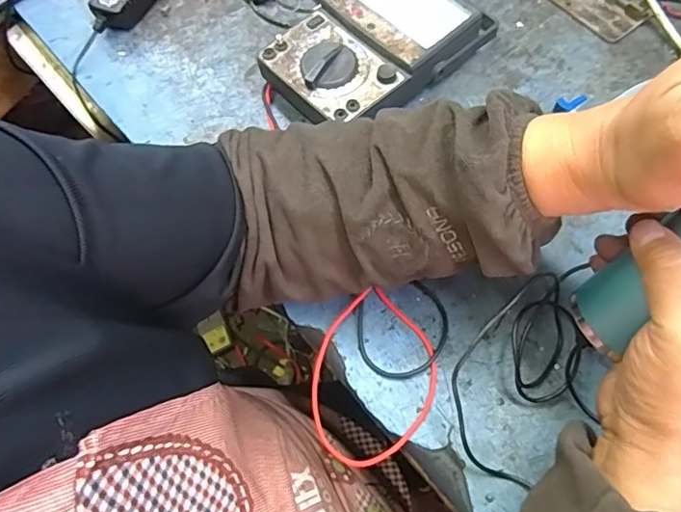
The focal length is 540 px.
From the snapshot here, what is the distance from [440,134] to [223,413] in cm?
19.4

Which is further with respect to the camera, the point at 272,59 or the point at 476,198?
the point at 272,59

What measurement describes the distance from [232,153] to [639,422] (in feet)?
0.86

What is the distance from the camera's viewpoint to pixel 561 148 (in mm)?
243

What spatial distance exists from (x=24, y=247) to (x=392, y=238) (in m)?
0.17

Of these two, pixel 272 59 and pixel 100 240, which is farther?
pixel 272 59

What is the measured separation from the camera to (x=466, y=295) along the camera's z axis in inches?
15.39

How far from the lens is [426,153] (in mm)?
274

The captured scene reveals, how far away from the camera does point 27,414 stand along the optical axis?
0.20 m

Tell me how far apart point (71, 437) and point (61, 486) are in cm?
1.7

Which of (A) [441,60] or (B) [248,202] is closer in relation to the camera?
(B) [248,202]

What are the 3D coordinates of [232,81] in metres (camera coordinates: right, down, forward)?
(-0.097, -0.161, 0.494)

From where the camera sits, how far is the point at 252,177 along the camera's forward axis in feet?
1.04

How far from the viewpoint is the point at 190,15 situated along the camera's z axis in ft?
1.75

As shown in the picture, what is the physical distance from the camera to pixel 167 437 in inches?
10.41

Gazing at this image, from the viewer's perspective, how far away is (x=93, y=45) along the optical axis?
0.53 metres

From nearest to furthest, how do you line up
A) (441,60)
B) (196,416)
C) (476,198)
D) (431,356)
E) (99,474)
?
(99,474)
(476,198)
(196,416)
(431,356)
(441,60)

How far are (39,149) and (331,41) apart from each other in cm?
27.1

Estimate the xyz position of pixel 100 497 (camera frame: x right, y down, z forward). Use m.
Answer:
(-0.090, 0.090, 0.222)

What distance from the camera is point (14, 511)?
0.19 m

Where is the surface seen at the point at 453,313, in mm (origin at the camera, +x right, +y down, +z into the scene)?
(81, 40, 385)

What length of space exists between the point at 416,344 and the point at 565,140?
0.18m

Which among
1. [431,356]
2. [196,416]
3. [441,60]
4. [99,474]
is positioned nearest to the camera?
[99,474]
